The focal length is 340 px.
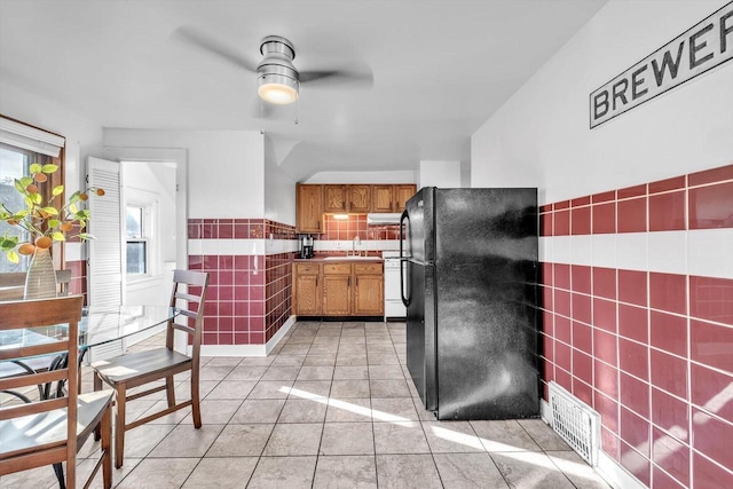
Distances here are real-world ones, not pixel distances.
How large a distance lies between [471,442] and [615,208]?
1483mm

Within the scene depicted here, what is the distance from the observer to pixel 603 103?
5.49 feet

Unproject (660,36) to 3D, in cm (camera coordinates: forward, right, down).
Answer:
(135, 117, -83)

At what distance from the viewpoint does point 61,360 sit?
1642 millimetres

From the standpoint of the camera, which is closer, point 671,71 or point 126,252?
point 671,71

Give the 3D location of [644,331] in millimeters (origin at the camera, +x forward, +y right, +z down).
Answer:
(1427, 1165, 365)

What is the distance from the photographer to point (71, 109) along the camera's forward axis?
117 inches

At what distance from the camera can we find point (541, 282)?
222cm

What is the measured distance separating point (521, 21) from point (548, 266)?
138cm

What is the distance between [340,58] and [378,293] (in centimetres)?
339

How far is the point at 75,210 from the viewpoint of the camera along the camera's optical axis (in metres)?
1.83

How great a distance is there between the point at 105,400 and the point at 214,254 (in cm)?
210

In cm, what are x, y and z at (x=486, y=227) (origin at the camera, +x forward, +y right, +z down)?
(221, 78, -11)

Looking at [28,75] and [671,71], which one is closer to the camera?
[671,71]

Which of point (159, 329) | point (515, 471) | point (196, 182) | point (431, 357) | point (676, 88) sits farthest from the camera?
point (159, 329)

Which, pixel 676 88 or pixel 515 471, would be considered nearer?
pixel 676 88

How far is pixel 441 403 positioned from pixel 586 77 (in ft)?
6.83

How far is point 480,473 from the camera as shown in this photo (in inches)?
67.4

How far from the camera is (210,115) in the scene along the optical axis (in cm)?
304

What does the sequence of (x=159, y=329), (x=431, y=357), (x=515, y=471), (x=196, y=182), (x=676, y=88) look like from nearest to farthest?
1. (x=676, y=88)
2. (x=515, y=471)
3. (x=431, y=357)
4. (x=196, y=182)
5. (x=159, y=329)

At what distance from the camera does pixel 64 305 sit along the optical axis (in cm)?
113

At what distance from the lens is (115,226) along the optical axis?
345 cm

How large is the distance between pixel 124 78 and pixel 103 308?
1587 mm
